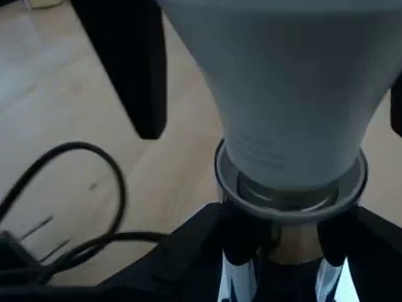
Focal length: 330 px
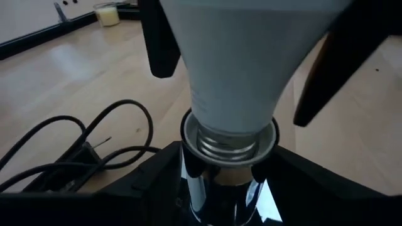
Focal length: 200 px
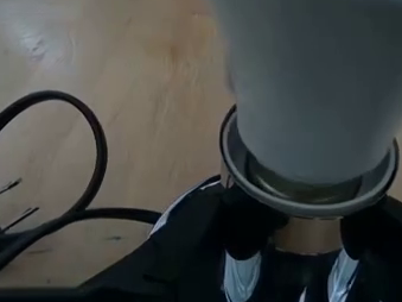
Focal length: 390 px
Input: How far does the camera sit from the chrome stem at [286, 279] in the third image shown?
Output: Around 9.5cm.
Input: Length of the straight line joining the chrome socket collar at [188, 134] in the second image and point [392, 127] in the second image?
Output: Close to 21.5cm.
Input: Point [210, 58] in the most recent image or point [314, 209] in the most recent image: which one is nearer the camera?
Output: Point [314, 209] in the most recent image is nearer.
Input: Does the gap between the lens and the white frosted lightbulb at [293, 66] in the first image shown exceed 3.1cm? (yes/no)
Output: yes
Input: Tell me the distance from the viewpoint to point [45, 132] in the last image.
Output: Close to 19.9cm.
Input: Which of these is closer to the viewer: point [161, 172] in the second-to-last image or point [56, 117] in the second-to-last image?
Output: I'd say point [161, 172] in the second-to-last image.
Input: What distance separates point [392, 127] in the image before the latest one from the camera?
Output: I'd estimate 19.3cm.
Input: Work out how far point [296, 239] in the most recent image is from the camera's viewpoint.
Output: That's 8.7cm.
